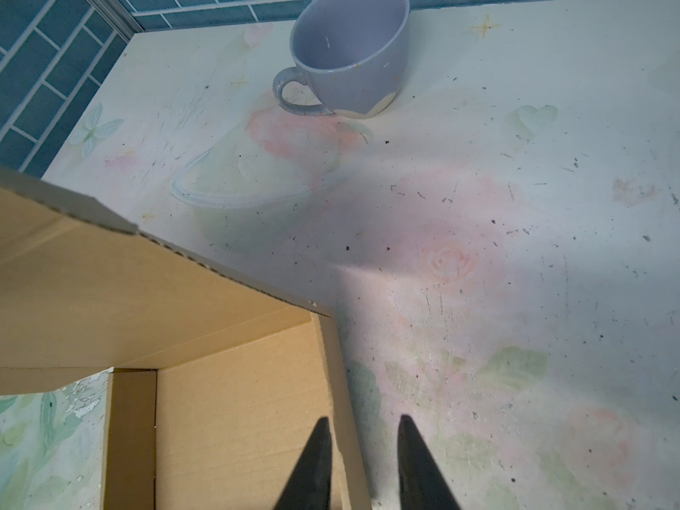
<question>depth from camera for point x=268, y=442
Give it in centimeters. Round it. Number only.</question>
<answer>24</answer>
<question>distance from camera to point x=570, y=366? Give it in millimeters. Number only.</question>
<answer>193</answer>
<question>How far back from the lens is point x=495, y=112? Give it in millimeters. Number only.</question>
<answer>286</answer>
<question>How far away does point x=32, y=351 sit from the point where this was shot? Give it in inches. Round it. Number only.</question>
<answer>7</answer>
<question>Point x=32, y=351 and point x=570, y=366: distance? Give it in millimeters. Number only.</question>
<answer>346</answer>
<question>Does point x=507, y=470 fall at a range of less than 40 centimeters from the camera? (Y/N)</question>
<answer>Y.</answer>
